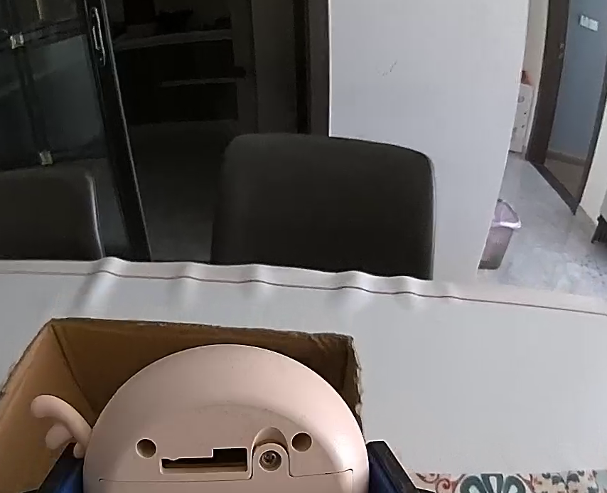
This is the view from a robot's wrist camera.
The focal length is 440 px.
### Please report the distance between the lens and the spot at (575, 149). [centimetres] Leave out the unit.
320

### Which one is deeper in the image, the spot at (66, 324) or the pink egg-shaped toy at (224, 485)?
spot at (66, 324)

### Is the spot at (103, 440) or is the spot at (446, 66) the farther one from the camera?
spot at (446, 66)

